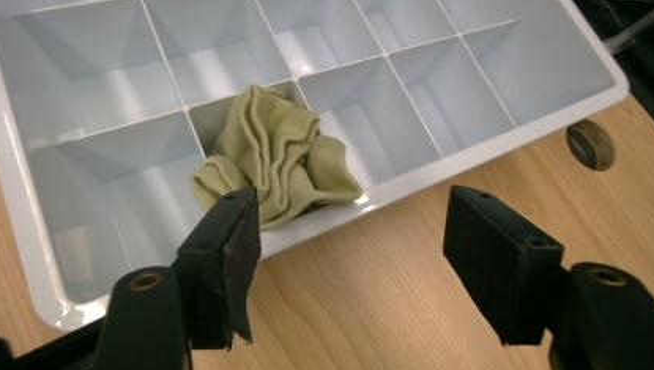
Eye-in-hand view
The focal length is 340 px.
- How far away from the viewer does the surface at <558, 122> sit?
- That's 18.3 centimetres.
- From where this photo was taken, how far away is the cloth located at <279, 158>?
- That's 15.0 centimetres.
- What's the camera depth reading for the surface at <512, 161>?
- The depth is 27.1 centimetres.
- Can you measure the surface at <331, 281> to the cloth located at <279, 158>?
- 9.8 centimetres
- What's the camera's distance to the surface at <331, 281>?
- 21.3 centimetres from the camera.
- how far away is the surface at <215, 235> from the camera in this shot
- Looks like 7.3 centimetres.
